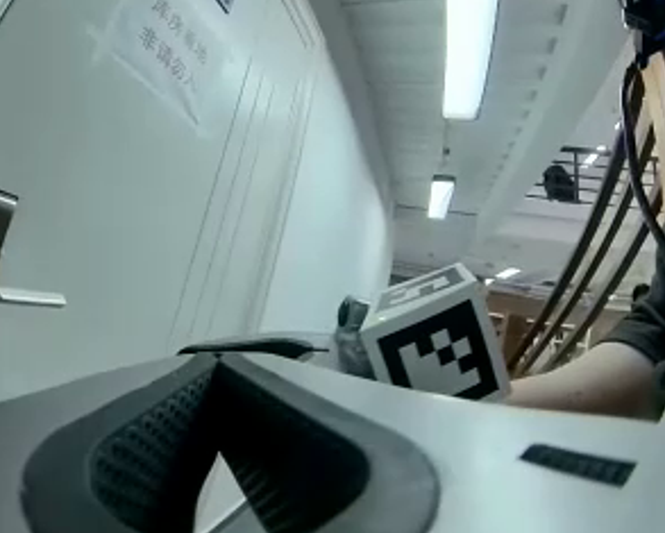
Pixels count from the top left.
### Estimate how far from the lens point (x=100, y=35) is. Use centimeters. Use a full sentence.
Point (x=100, y=35) sits 36.7 centimeters from the camera.

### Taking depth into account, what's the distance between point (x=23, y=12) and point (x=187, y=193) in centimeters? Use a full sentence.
The real-world distance between point (x=23, y=12) and point (x=187, y=193) is approximately 47.8 centimeters.

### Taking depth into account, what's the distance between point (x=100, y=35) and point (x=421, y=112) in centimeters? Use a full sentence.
The segment joining point (x=100, y=35) and point (x=421, y=112) has a length of 240.2 centimeters.

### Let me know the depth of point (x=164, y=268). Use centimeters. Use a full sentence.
The estimated depth of point (x=164, y=268) from the camera is 66.8 centimeters.

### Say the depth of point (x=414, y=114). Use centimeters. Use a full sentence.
The distance between the camera and point (x=414, y=114) comes out to 245.0 centimeters.

